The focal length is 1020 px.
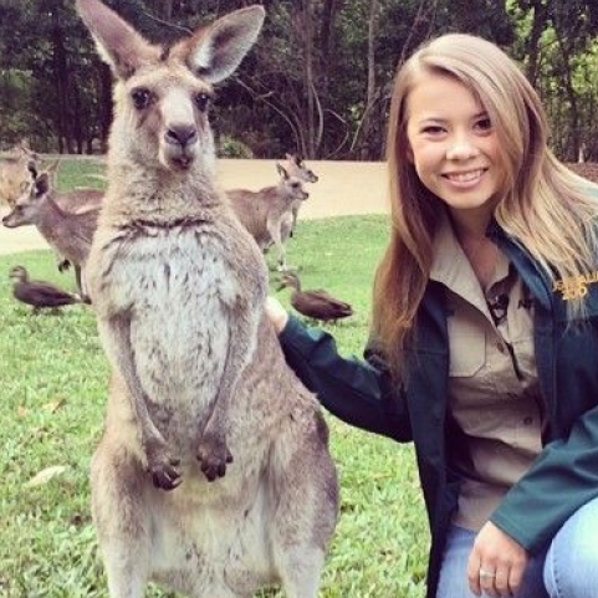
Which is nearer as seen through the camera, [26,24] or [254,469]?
[254,469]

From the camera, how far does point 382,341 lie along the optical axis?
2.10 m

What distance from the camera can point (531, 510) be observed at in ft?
5.67

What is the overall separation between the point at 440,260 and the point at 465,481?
1.54 ft

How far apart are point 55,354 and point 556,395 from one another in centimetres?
380

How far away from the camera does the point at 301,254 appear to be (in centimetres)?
1003

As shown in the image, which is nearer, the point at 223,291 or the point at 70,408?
the point at 223,291

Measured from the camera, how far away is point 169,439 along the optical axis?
1936 millimetres

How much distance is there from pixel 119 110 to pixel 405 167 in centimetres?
61

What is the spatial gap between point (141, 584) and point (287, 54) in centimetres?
2066

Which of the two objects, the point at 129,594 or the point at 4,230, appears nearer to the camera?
the point at 129,594

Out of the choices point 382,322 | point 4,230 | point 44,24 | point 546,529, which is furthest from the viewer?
point 44,24

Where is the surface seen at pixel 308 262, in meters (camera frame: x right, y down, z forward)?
(0.10, -0.33, 9.39)

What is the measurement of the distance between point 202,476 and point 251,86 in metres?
21.2

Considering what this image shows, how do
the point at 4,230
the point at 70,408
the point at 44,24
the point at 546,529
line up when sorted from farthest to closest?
the point at 44,24 > the point at 4,230 > the point at 70,408 > the point at 546,529

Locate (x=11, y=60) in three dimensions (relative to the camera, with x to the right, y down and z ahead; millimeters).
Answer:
(-6297, -5227, 23505)

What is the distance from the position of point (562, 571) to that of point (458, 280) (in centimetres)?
59

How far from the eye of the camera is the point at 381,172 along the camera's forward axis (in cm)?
1678

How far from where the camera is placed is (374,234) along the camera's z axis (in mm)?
11683

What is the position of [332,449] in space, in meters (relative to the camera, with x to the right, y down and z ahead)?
(0.12, 0.56, 3.76)

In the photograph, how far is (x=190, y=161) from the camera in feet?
6.66

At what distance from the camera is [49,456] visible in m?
3.55

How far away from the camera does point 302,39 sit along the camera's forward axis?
21477 millimetres
